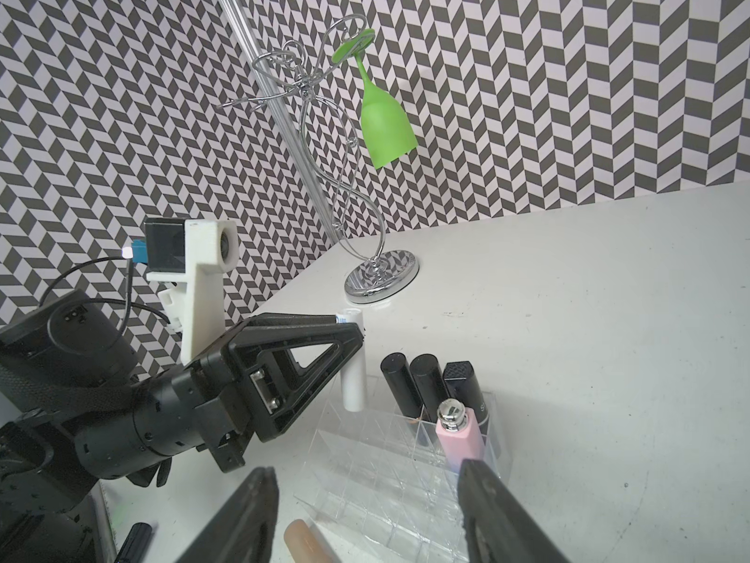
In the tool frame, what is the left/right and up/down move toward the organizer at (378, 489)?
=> The alignment correction needed for the organizer at (378, 489) in the gripper's frame is 2.3 centimeters to the right and 16.7 centimeters down.
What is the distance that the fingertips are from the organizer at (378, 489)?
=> About 20.0 centimeters from the organizer at (378, 489).
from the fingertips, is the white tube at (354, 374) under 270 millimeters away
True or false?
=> True
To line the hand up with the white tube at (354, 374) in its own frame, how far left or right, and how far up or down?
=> The gripper should go 0.2 centimeters to the right and 5.2 centimeters down.
